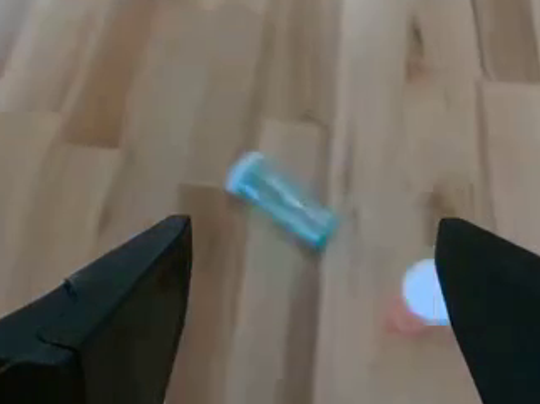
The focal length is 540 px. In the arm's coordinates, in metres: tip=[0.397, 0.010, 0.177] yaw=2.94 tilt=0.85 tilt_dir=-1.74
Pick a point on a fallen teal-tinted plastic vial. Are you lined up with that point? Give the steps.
Fallen teal-tinted plastic vial: at (281, 199)
Going straight down, the gripper lands at: (313, 367)
Gap right in the picture ≈ -0.014 m
Gap up in the picture ≈ 0.086 m
Picture right, in the arm's axes = (cos(yaw), sin(yaw)) = (cos(2.94), sin(2.94)) = (-0.980, 0.200)
Picture up, in the arm's axes = (-sin(yaw), cos(yaw)) = (-0.200, -0.980)
Move = gap right × picture right + gap up × picture up = -0.014 × (-0.980, 0.200) + 0.086 × (-0.200, -0.980) = (-0.003, -0.087) m
Target = tip + move = (0.397, 0.010) + (-0.003, -0.087) = (0.394, -0.077) m
Length of the move = √((-0.003)² + (-0.087)²) = 0.087 m
Lined up (within 0.02 m)? 0.087 ≥ 0.02, so no
